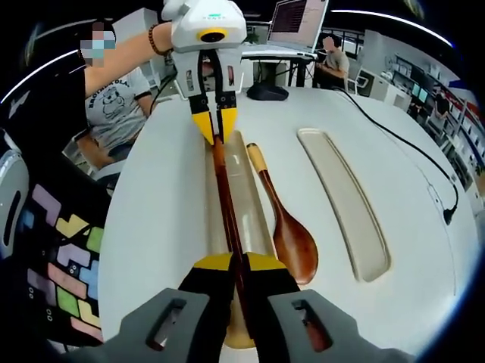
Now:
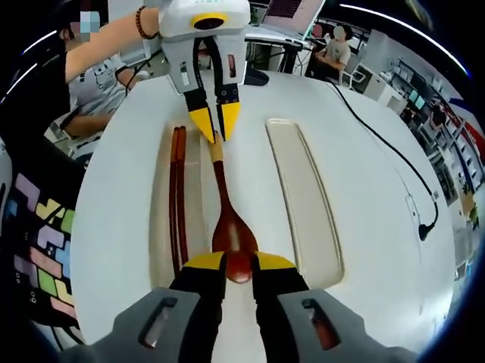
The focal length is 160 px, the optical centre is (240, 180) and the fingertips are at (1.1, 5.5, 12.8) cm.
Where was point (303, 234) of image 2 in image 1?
[351, 230]
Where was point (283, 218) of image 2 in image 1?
[331, 218]
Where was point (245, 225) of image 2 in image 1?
[302, 227]
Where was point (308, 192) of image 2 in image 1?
[349, 193]
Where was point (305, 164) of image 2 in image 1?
[340, 168]
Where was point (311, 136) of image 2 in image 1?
[339, 143]
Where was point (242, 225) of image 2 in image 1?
[297, 227]
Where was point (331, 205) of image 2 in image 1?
[370, 202]
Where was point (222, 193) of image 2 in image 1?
[274, 200]
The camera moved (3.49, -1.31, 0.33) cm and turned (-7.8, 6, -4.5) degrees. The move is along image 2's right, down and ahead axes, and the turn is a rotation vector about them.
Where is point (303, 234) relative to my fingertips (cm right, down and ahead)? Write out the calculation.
In image 1: (351, 230)
Lens distortion: too large to triangulate
Estimated depth: about 15.2 cm
Right of the camera: about 6.6 cm
Down from the camera: about 5.6 cm
Offset = (right, down, depth) - fingertips = (6.6, 5.6, 15.2) - (1.1, 5.5, 12.8) = (5.5, 0.1, 2.4) cm
Between the fingers? no
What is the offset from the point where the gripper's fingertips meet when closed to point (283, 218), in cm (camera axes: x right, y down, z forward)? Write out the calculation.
In image 1: (331, 218)
Lens distortion: too large to triangulate
Estimated depth: about 16.0 cm
Right of the camera = (x - centre x) * depth / focal length = (283 - 240) * 16.0 / 160 = 4.3 cm
Down from the camera = (y - centre y) * depth / focal length = (218 - 180) * 16.0 / 160 = 3.8 cm
Offset = (right, down, depth) - fingertips = (4.3, 3.8, 16.0) - (1.1, 5.5, 12.8) = (3.2, -1.7, 3.2) cm
Between the fingers? no
